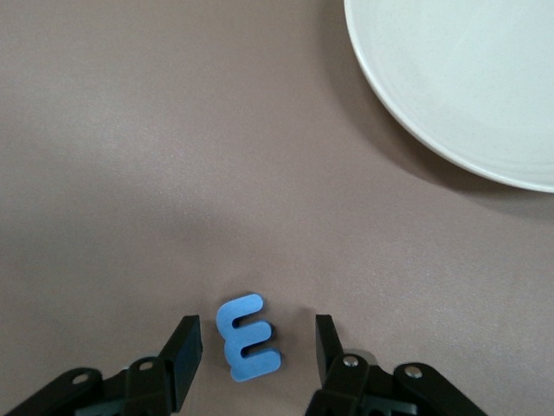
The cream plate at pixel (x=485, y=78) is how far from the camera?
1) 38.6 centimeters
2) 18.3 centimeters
2)
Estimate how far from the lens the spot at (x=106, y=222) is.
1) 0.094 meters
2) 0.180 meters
2)
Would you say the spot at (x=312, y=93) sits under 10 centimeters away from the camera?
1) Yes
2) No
2)
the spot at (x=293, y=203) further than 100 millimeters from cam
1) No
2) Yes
2)
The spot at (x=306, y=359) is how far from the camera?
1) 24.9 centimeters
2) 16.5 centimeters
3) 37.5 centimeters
2)
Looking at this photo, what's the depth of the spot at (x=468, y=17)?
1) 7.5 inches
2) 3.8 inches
1)
